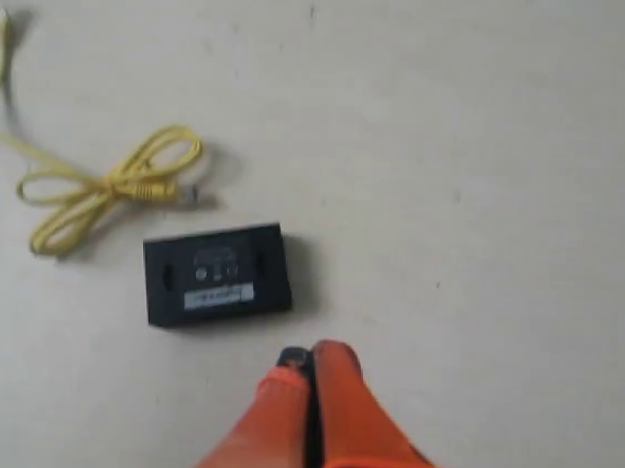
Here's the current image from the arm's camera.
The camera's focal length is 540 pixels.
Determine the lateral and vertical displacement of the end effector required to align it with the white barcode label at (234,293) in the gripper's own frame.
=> Left 45 mm; down 65 mm.
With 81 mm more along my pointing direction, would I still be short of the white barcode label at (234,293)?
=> Yes.
